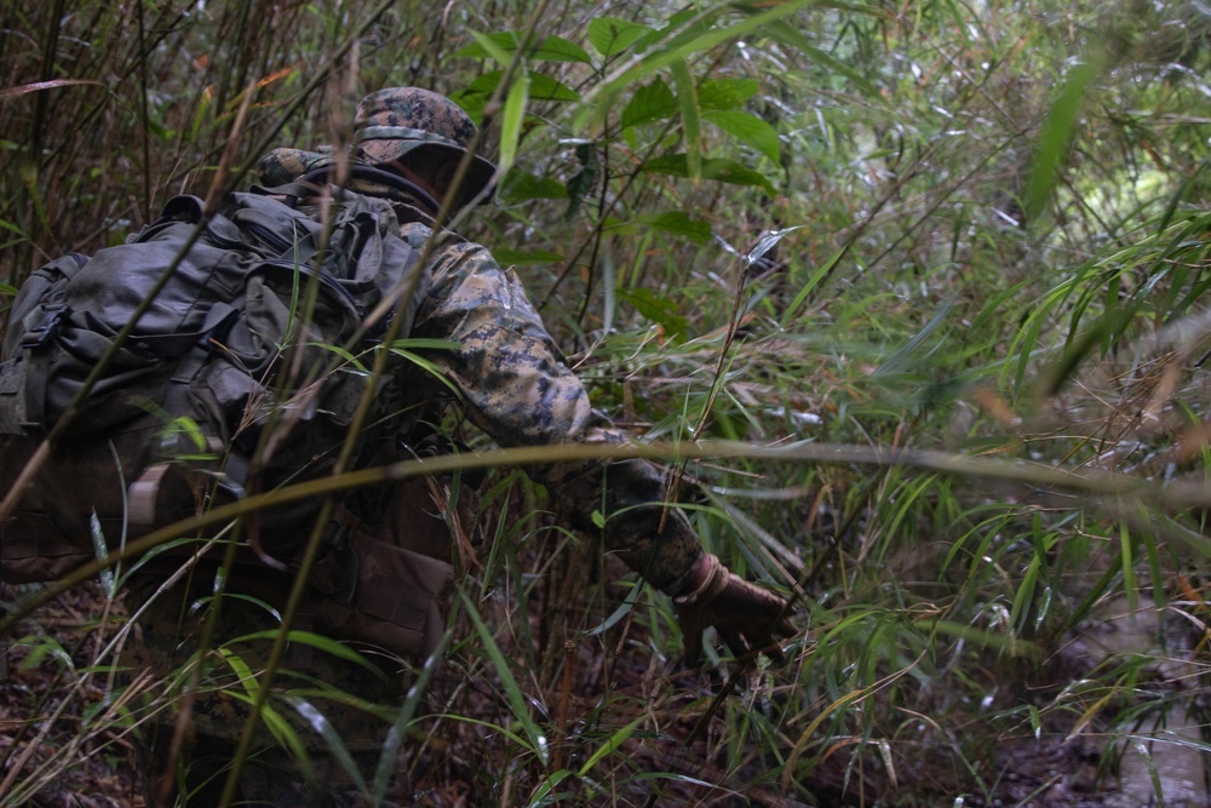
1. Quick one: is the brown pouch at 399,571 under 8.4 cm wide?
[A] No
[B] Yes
[A]
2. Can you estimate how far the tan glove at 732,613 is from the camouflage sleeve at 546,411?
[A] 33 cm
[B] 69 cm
[A]
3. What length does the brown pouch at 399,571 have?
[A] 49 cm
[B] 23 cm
[B]
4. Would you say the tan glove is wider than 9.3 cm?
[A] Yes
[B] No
[A]
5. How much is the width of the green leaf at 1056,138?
2 cm
